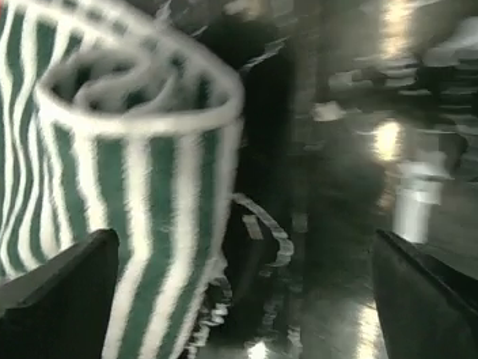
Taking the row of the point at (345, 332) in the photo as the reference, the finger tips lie above it.
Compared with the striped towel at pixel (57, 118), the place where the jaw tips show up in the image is lower.
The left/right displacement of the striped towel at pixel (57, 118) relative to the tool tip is 0.057 metres to the left.
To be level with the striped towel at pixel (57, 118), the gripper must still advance 0.037 metres.
